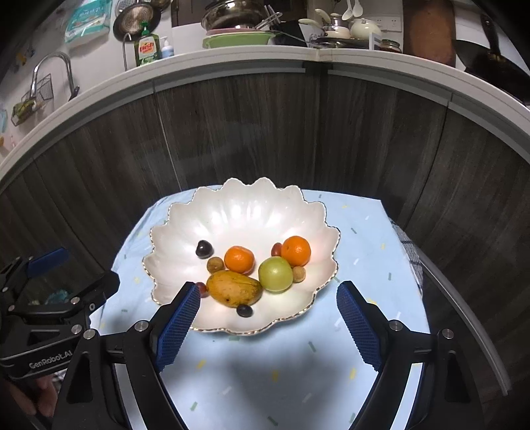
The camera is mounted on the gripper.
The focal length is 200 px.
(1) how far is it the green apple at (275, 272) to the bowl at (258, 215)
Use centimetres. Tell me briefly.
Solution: Approximately 14.7 centimeters.
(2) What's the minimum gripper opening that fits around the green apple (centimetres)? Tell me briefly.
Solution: The green apple: about 4.4 centimeters.
